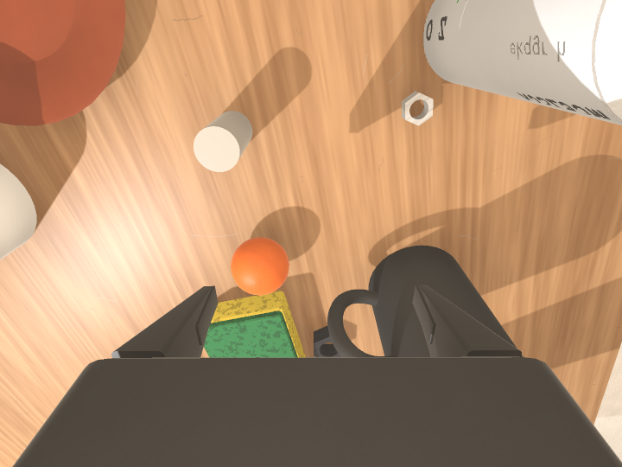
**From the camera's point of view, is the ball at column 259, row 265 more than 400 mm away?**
No.

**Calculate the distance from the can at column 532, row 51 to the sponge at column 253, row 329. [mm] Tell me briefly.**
Looks like 222 mm.

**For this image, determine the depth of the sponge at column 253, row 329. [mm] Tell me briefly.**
249 mm, roughly.

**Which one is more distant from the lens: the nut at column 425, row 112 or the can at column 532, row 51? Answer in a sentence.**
I'd go with the nut.

